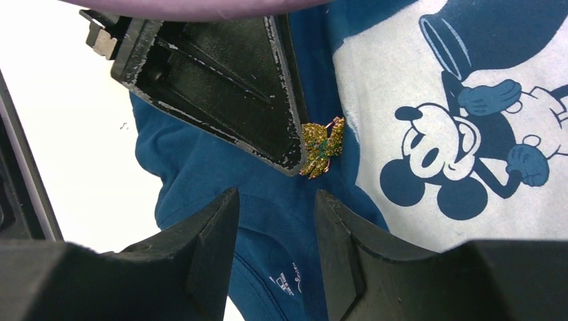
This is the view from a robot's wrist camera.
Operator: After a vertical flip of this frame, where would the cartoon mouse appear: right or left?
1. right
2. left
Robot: 1.
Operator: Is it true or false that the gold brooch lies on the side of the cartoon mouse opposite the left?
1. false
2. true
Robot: 1.
